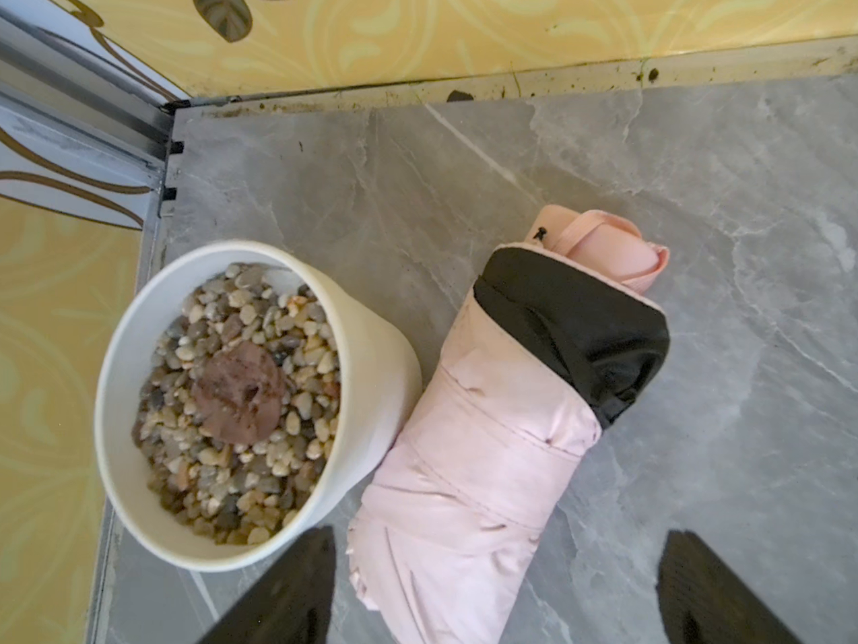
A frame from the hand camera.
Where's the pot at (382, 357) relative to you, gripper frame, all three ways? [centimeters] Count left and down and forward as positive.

[3.7, -0.1, 6.9]

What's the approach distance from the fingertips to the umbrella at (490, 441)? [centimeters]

5.2

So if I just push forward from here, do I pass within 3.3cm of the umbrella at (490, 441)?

Yes.

